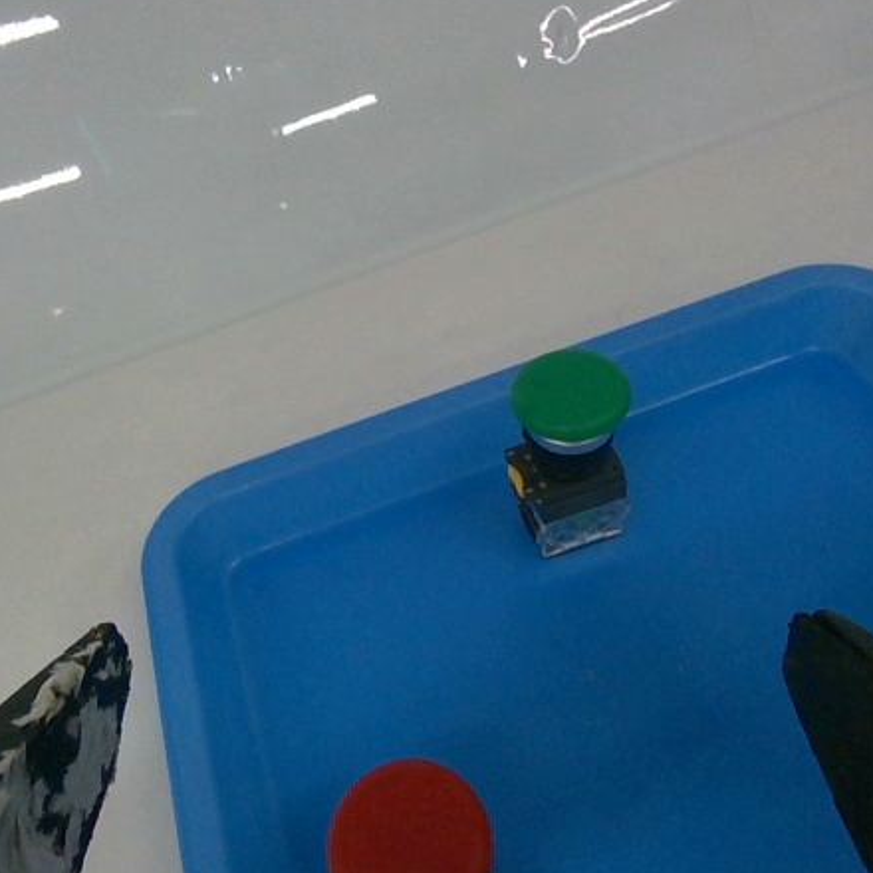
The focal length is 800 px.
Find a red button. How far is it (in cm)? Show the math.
Position in the image: (411, 836)
Endpoints: (330, 842), (493, 842)
Span in the image = 493 - 330 = 163 px
Actual span ~ 3.7 cm
Distance = focal length * actual span / span in the image = 800 * 3.7 / 163 = 18.2 cm
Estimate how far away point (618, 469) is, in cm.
27.4
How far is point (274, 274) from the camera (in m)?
0.44
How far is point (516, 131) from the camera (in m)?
0.44
